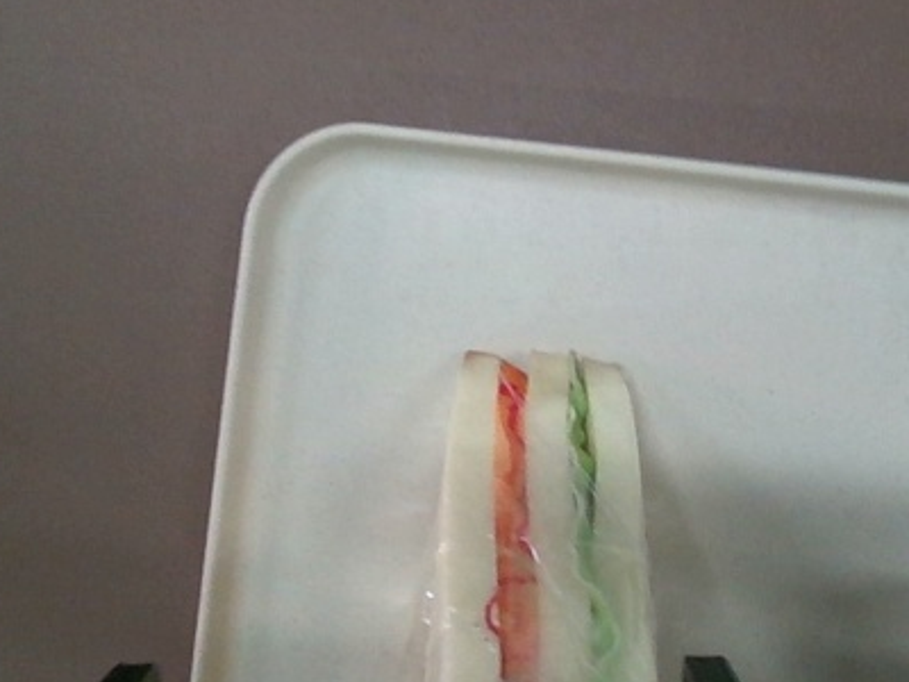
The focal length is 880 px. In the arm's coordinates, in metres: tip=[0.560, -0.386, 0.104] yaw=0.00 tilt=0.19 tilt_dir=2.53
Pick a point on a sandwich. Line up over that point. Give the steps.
Sandwich: at (546, 635)
Where the gripper would land: (448, 579)
Offset right in the picture ≈ 0.022 m
Offset up in the picture ≈ -0.010 m
Picture right, in the arm's axes = (cos(yaw), sin(yaw)) = (cos(0.00), sin(0.00)) = (1.000, 0.000)
Picture up, in the arm's axes = (-sin(yaw), cos(yaw)) = (0.000, 1.000)
Move = offset right × picture right + offset up × picture up = 0.022 × (1.000, 0.000) + (-0.010) × (0.000, 1.000) = (0.022, -0.010) m
Goal = tip + move = (0.560, -0.386) + (0.022, -0.010) = (0.582, -0.396) m
Length of the move = √(0.022² + (-0.010)²) = 0.024 m
Lined up to begin with (within 0.02 m)? 0.024 ≥ 0.02, so no
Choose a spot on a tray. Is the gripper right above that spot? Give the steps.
Tray: at (841, 383)
Where the gripper would land: (448, 579)
Offset right in the picture ≈ 0.099 m
Offset up in the picture ≈ 0.037 m
Picture right, in the arm's axes = (cos(yaw), sin(yaw)) = (cos(0.00), sin(0.00)) = (1.000, 0.000)
Picture up, in the arm's axes = (-sin(yaw), cos(yaw)) = (0.000, 1.000)
Move = offset right × picture right + offset up × picture up = 0.099 × (1.000, 0.000) + 0.037 × (0.000, 1.000) = (0.099, 0.037) m
Goal = tip + move = (0.560, -0.386) + (0.099, 0.037) = (0.659, -0.349) m
Length of the move = √(0.099² + 0.037²) = 0.106 m
Lined up (within 0.02 m)? 0.106 ≥ 0.02, so no
